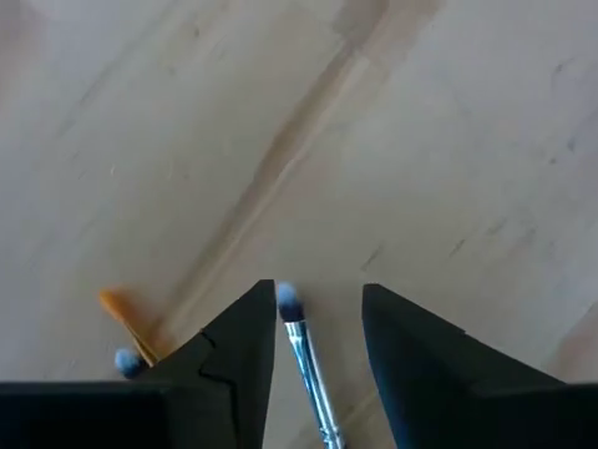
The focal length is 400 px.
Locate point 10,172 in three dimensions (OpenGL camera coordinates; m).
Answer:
(-0.088, 0.016, -0.119)

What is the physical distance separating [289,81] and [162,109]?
0.038 meters

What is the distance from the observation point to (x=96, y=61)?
0.117 metres

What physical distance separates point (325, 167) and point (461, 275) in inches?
2.00

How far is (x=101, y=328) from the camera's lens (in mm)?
121

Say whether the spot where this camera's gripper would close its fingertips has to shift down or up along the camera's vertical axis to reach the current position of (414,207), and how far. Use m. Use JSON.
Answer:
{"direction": "up", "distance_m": 0.025}

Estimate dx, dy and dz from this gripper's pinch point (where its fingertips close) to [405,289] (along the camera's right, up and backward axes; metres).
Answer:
(0.026, 0.001, -0.010)

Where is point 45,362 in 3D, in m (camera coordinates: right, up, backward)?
(-0.079, -0.043, -0.121)

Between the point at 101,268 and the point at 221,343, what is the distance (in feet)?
0.225

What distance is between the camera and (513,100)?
0.386 ft

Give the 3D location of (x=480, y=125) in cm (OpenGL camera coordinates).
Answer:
(5.2, 2.8, -11.8)

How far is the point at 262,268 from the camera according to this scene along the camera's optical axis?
0.120 m

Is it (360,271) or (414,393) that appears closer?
(414,393)

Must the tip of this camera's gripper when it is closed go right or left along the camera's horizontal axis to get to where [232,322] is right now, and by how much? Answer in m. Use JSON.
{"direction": "left", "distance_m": 0.019}

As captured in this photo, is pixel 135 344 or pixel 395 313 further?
pixel 135 344

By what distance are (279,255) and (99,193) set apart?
58 mm

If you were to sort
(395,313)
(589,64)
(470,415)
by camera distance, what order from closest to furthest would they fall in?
(470,415) → (395,313) → (589,64)

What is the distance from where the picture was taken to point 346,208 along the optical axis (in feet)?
0.390

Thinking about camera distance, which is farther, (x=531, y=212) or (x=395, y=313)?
(x=531, y=212)

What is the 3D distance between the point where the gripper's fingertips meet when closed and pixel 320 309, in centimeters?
1.2

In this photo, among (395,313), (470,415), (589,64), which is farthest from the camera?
(589,64)

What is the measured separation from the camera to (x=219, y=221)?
0.391ft

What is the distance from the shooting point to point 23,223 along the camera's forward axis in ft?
0.392

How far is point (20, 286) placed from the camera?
0.120 m

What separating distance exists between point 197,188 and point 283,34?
2.03 inches

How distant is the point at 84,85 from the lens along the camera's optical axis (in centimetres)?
11.8

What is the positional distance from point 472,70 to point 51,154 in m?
0.127
